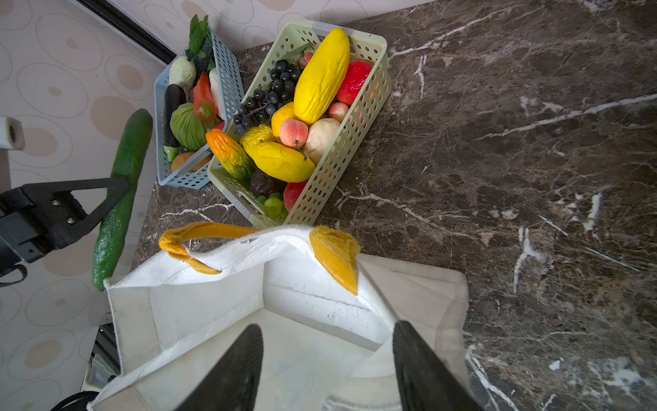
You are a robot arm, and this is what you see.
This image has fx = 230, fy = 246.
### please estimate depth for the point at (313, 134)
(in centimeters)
33.7 cm

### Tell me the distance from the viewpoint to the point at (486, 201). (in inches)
11.2 in

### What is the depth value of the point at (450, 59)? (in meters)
0.339 m

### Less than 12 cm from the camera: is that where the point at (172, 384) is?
No

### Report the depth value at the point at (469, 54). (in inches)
12.9 in

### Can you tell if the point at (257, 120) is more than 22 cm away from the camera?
Yes

